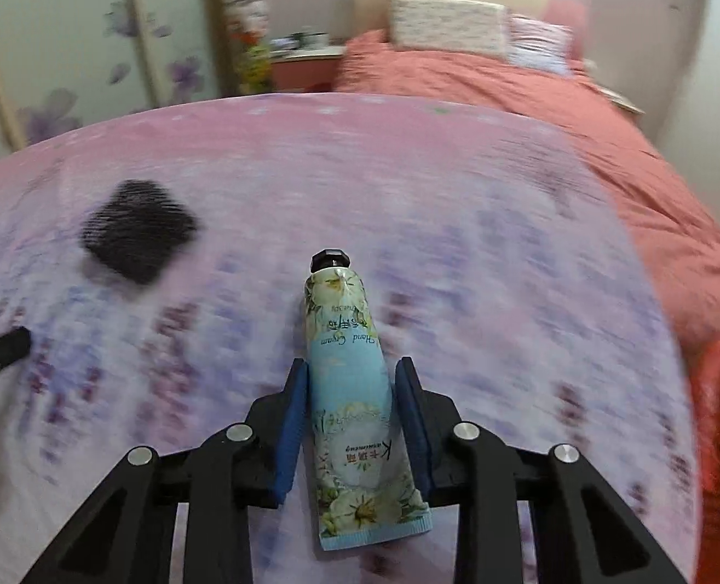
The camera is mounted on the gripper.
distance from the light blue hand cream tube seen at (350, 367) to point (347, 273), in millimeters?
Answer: Approx. 42 mm.
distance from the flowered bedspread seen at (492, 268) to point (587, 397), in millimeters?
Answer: Approx. 82 mm.
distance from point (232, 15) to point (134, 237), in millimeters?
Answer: Approx. 2085 mm.
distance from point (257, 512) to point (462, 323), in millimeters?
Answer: Approx. 115 mm.
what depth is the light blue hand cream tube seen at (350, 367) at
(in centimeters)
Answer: Approx. 10.3 cm.
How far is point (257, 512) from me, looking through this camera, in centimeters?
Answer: Approx. 9.7 cm.
